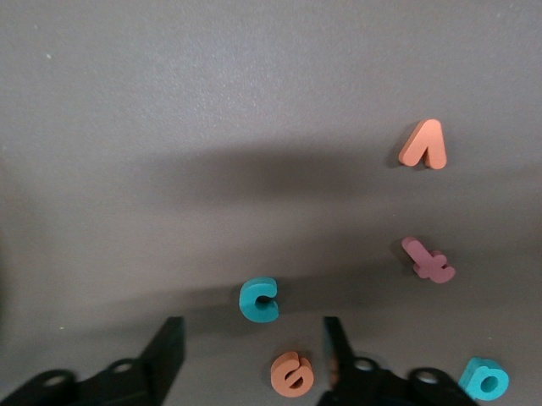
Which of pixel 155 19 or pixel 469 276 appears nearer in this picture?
pixel 155 19

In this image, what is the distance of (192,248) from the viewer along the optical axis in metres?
0.179

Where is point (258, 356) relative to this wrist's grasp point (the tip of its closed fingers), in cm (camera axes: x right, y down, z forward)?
(0.1, 2.8, 3.2)

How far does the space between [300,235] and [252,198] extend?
33 millimetres

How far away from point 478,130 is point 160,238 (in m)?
0.177

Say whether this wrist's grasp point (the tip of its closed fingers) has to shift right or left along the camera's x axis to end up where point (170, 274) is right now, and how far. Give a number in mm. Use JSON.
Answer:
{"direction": "left", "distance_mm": 47}

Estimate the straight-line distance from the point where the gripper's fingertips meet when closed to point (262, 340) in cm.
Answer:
3.4

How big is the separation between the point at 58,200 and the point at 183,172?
0.222ft

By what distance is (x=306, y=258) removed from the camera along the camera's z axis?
0.183 m

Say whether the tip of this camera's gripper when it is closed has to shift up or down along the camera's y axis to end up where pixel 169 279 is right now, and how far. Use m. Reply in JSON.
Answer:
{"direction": "up", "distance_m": 0.022}

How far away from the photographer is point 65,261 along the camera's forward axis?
7.01 inches

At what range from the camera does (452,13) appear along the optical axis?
0.156 meters

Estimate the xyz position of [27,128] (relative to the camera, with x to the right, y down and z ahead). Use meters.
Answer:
(-0.122, -0.039, 0.161)

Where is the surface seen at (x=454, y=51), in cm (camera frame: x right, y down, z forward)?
(8.9, -7.7, 16.0)

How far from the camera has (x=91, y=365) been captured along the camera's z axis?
19.4cm

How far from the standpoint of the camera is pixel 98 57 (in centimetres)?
15.4

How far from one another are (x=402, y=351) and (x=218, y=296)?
11.7cm

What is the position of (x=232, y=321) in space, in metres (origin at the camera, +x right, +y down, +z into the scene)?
(-0.024, 0.067, 0.190)

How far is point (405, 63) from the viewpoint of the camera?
160mm

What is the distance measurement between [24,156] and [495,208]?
250mm

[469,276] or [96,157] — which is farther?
[469,276]

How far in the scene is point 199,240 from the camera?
178mm

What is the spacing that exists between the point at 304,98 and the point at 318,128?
1.6cm

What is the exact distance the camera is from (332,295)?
0.189m

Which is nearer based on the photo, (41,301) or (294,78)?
(294,78)
